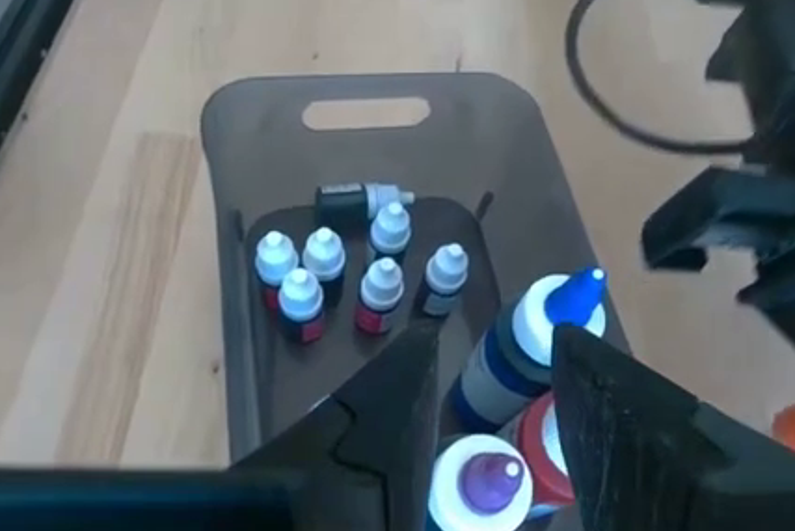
Q: From the fingertips, how far forward (along the gripper axis) is the blue-capped bottle seen at column 505, row 381?
(A) 0.151m
(B) 0.091m
A: B
Q: Aligning with the blue-capped bottle seen at column 505, row 381. Lateral correction? Vertical correction?
(A) right: 0.012m; down: 0.060m
(B) right: 0.012m; up: 0.060m
A: A
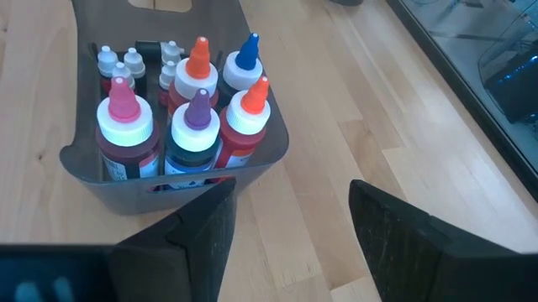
Q: From the fingertips, how far forward (along the gripper axis) is the orange-tipped bottle seen at column 245, row 114?
(A) 0.032m
(B) 0.064m
(C) 0.045m
A: B
Q: Aligning with the orange-tipped bottle seen at column 245, row 114. Lateral correction? Vertical correction?
(A) left: 0.024m; up: 0.019m
(B) right: 0.024m; up: 0.019m
A: A
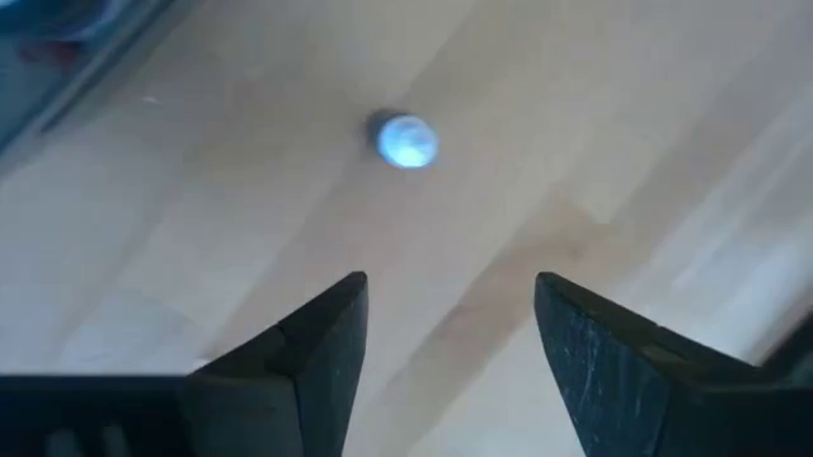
Q: From the fingertips, how far forward (along the gripper axis) is the white cap seen at column 408, row 139?
(A) 0.070m
(B) 0.328m
(C) 0.152m
A: A
Q: Aligning with the white cap seen at column 408, row 139. Lateral correction? Vertical correction?
(A) left: 0.010m; up: 0.032m
(B) left: 0.010m; down: 0.032m
A: A
